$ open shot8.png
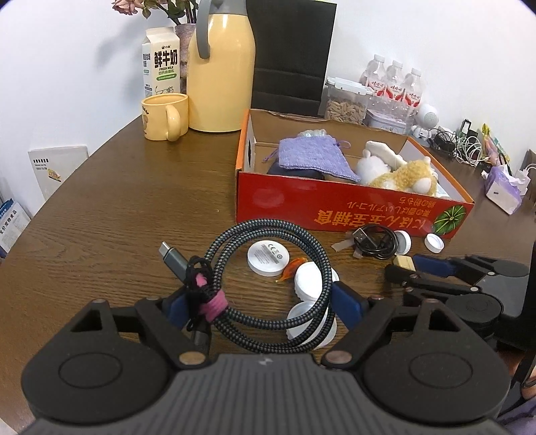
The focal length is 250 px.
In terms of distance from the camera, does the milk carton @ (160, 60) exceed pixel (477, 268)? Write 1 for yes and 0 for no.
1

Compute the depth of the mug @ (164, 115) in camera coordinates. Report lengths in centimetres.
It's 40.0 cm away.

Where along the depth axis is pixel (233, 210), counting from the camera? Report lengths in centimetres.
Approximately 30.3 cm.

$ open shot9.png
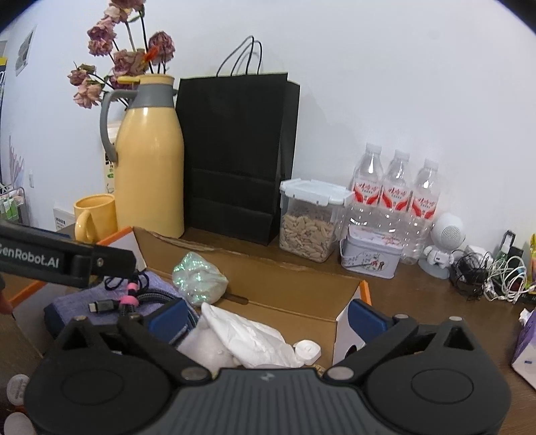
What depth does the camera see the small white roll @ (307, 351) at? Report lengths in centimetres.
Looks like 24.0 cm.

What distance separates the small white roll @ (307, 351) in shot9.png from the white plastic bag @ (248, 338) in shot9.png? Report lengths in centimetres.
About 8.7 cm, straight-line.

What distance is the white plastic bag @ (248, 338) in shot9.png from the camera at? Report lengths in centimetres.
Close to 18.5 cm.

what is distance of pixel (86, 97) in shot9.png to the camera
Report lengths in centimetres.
Its depth is about 36.8 cm.

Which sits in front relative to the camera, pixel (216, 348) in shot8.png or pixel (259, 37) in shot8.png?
Pretty sure it's pixel (216, 348) in shot8.png.

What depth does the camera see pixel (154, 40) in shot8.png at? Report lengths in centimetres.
About 39.8 cm from the camera.

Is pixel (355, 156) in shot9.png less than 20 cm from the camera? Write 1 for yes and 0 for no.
0

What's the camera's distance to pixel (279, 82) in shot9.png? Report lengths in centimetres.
Maybe 36.2 cm.

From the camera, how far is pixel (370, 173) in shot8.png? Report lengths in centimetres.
Pixel (370, 173) in shot8.png sits about 31.7 cm away.

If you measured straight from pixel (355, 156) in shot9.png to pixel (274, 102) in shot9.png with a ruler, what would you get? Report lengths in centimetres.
Roughly 21.0 cm.

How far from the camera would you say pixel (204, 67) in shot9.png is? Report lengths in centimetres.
49.5 cm.

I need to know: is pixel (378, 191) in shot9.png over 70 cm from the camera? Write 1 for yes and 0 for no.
0

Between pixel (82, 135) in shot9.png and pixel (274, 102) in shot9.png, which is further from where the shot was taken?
Pixel (82, 135) in shot9.png is deeper.

